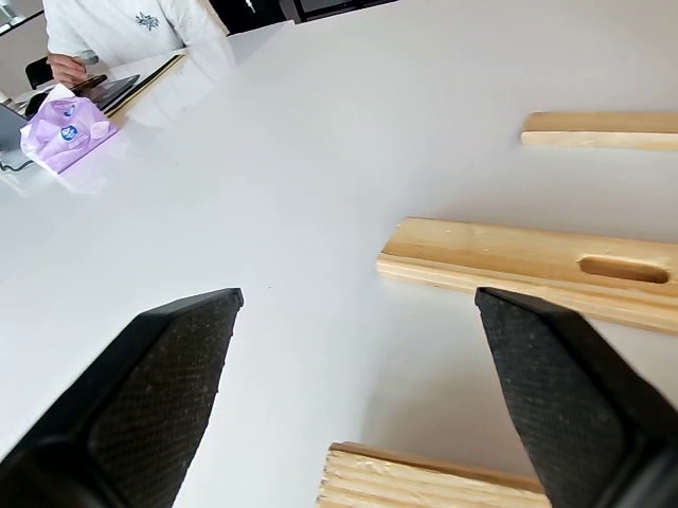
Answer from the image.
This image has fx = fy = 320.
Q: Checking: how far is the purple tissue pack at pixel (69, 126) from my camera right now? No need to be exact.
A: Seen from the camera, the purple tissue pack at pixel (69, 126) lies at a depth of 48 cm.
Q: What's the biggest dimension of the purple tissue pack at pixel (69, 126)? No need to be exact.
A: In real life, the purple tissue pack at pixel (69, 126) is about 12 cm long.
